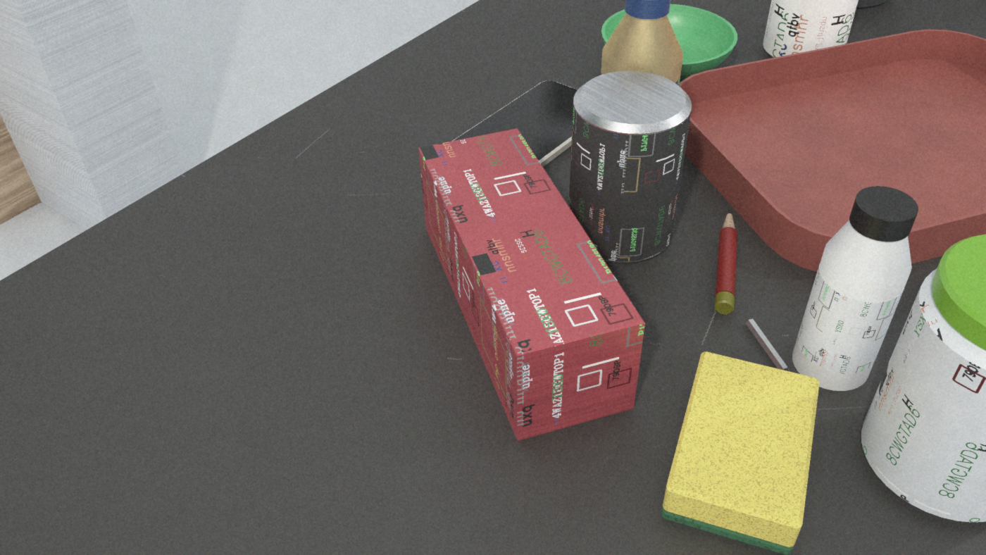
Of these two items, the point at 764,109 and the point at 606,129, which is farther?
the point at 764,109

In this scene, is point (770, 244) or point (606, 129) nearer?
point (606, 129)

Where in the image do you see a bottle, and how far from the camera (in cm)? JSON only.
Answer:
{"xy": [856, 290], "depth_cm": 44.6}

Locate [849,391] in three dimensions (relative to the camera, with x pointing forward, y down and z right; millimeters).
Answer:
(495, 66, 207)

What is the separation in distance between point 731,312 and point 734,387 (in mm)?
88

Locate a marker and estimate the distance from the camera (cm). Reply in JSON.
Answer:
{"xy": [726, 267], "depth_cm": 56.0}

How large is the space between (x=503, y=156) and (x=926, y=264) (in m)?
0.295

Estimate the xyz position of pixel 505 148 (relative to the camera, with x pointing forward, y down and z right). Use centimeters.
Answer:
(56.6, -8.5, 0.8)

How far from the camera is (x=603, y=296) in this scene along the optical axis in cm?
45.7

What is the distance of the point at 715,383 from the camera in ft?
1.533

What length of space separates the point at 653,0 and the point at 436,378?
28.2cm

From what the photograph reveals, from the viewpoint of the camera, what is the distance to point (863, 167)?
65.7 centimetres

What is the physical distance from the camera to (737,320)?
1.774ft

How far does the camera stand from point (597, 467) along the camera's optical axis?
0.460 meters

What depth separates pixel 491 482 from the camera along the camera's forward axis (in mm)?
455

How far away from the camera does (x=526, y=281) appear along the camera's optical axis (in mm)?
468

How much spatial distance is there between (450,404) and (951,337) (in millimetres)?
260

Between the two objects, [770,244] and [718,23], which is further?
[718,23]

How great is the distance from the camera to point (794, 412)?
451 millimetres
